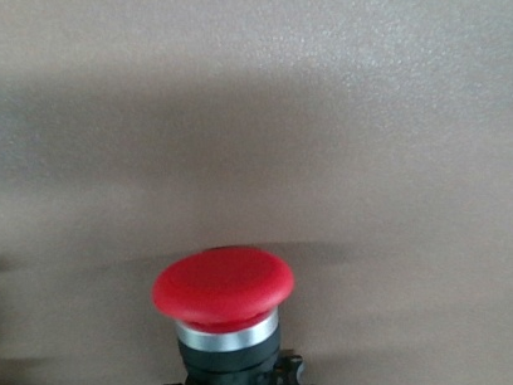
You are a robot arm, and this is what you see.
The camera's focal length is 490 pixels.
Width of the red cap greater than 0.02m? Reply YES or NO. YES
